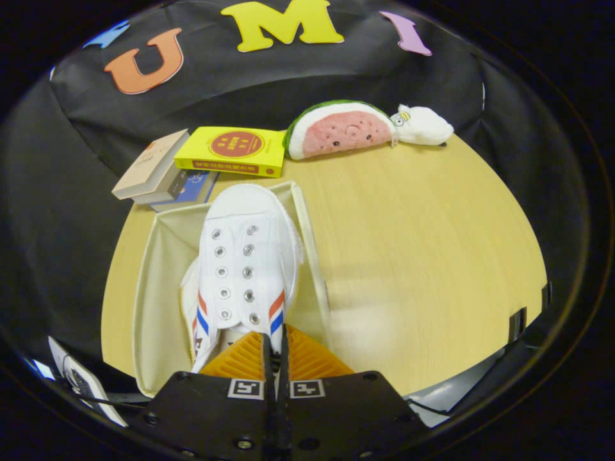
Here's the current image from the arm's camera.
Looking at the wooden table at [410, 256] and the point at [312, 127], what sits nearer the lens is the wooden table at [410, 256].
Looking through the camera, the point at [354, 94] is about 0.531 m away.
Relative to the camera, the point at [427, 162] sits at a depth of 0.394 m.
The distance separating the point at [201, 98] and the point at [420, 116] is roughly 0.644 m.
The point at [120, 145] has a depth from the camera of 0.492 m.
